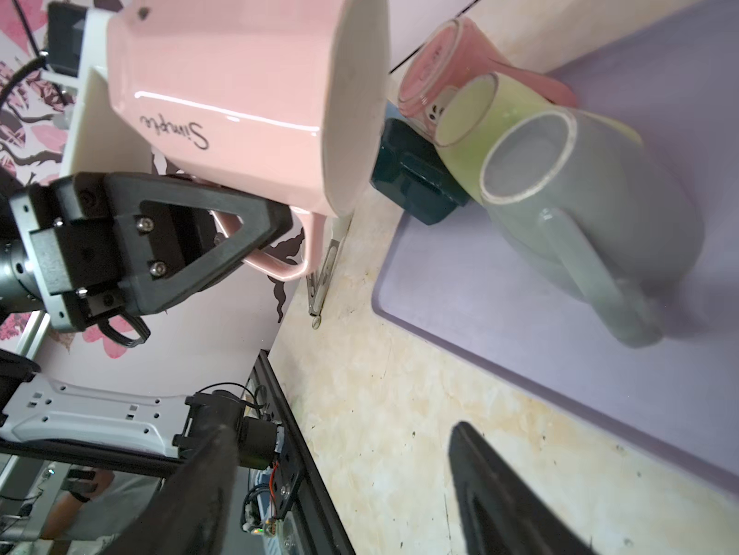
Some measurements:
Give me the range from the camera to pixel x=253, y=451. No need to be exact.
454 millimetres
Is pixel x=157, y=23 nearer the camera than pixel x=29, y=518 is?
Yep
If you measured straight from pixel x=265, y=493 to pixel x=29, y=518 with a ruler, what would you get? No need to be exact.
618 millimetres
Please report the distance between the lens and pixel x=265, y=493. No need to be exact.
470 millimetres
